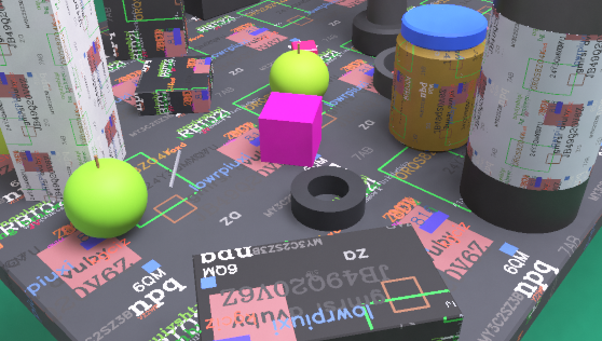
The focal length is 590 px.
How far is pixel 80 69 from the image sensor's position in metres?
0.42

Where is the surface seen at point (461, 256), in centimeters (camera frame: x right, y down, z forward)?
(11.3, 6.0, 42.5)

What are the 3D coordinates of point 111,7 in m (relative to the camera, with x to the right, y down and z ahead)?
(-0.215, -0.186, 0.653)

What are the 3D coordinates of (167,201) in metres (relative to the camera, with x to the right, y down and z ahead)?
(-0.109, 0.025, 0.476)

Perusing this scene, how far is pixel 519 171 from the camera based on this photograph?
1.365ft

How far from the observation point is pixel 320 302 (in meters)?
0.29

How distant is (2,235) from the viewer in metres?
0.44

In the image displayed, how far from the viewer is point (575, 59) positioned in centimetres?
36.2

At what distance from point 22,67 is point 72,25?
0.152ft

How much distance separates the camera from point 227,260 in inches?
12.52

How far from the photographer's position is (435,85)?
484 mm

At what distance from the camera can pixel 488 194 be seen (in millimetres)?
442

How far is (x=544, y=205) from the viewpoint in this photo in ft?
1.40

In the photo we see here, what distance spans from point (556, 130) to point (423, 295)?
6.48 inches
